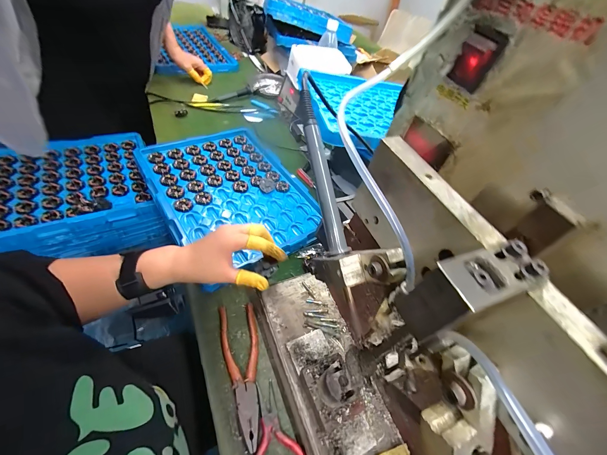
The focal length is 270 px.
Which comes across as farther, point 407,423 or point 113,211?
point 113,211

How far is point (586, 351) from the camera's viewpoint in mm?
96

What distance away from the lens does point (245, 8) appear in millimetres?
961

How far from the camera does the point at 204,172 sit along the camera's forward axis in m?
0.570

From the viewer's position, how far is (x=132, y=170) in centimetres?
61.8

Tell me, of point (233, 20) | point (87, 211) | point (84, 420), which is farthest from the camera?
point (233, 20)

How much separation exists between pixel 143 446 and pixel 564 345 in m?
0.330

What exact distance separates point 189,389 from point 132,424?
0.314 meters

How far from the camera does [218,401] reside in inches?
12.93

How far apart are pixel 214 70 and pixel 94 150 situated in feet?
1.600

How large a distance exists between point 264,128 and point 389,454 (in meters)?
0.727

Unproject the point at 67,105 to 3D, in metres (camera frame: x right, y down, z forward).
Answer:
(-0.829, -0.428, 0.932)

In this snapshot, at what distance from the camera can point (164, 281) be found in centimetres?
34.3

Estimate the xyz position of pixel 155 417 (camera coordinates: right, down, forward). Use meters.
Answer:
(-0.152, 0.196, 0.273)

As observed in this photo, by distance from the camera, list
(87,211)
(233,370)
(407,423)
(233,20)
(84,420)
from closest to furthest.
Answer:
(84,420) < (407,423) < (233,370) < (87,211) < (233,20)

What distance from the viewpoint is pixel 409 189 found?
6.15 inches

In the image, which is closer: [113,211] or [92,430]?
[92,430]

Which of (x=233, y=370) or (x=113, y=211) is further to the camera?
(x=113, y=211)

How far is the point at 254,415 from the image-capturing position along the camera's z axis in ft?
1.024

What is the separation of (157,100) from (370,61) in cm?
76.2

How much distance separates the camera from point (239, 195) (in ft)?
1.780

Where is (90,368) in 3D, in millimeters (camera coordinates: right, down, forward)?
(-195, 129, 243)

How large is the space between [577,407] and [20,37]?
2.517 feet
